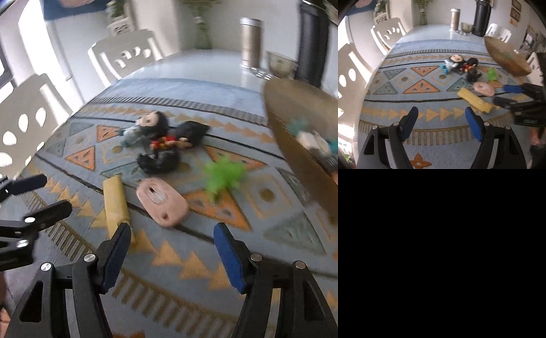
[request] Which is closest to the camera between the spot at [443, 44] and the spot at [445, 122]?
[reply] Between the spot at [445, 122] and the spot at [443, 44], the nearer to the camera turns out to be the spot at [445, 122].
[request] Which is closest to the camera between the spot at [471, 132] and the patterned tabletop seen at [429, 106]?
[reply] Between the patterned tabletop seen at [429, 106] and the spot at [471, 132], the nearer to the camera turns out to be the spot at [471, 132].
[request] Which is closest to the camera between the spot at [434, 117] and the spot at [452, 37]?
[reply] Between the spot at [452, 37] and the spot at [434, 117], the nearer to the camera turns out to be the spot at [434, 117].
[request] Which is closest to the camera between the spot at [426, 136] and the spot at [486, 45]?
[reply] Between the spot at [486, 45] and the spot at [426, 136], the nearer to the camera turns out to be the spot at [426, 136].
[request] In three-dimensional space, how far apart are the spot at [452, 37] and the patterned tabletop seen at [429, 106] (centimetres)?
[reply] The spot at [452, 37] and the patterned tabletop seen at [429, 106] are 40.1 centimeters apart.
